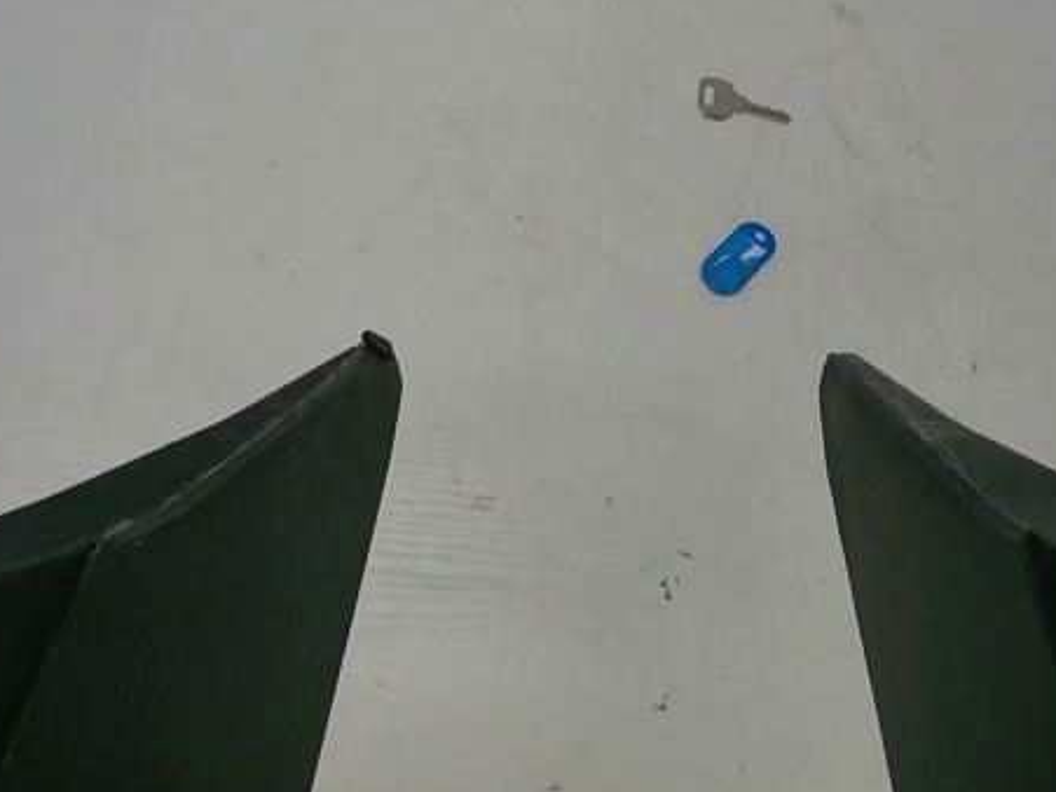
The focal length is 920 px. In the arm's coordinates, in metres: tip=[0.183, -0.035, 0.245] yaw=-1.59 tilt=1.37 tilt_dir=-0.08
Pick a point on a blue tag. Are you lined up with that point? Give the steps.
Blue tag: at (745, 251)
Where the gripper would land if lowered vertically: (440, 577)
Error right in the picture ~ 0.129 m
Error up in the picture ~ 0.158 m
Picture right, in the arm's axes = (cos(yaw), sin(yaw)) = (cos(-1.59), sin(-1.59)) = (-0.019, -1.000)
Picture up, in the arm's axes = (-sin(yaw), cos(yaw)) = (1.000, -0.019)
Move = error right * picture right + error up * picture up = 0.129 * (-0.019, -1.000) + 0.158 * (1.000, -0.019) = (0.156, -0.132) m
New position = tip + move = (0.183, -0.035) + (0.156, -0.132) = (0.339, -0.167) m
Length of the move = sqrt(0.156**2 + (-0.132)**2) = 0.204 m
Lined up (within 0.02 m)? 0.204 >= 0.02, so no
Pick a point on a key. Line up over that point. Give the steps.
Key: at (720, 101)
Where the gripper would land if lowered vertically: (440, 577)
Error right in the picture ~ 0.119 m
Error up in the picture ~ 0.247 m
Picture right, in the arm's axes = (cos(yaw), sin(yaw)) = (cos(-1.59), sin(-1.59)) = (-0.019, -1.000)
Picture up, in the arm's axes = (-sin(yaw), cos(yaw)) = (1.000, -0.019)
Move = error right * picture right + error up * picture up = 0.119 * (-0.019, -1.000) + 0.247 * (1.000, -0.019) = (0.245, -0.124) m
New position = tip + move = (0.183, -0.035) + (0.245, -0.124) = (0.428, -0.159) m
Length of the move = sqrt(0.245**2 + (-0.124)**2) = 0.275 m
Lined up already (within 0.02 m)? 0.275 >= 0.02, so no
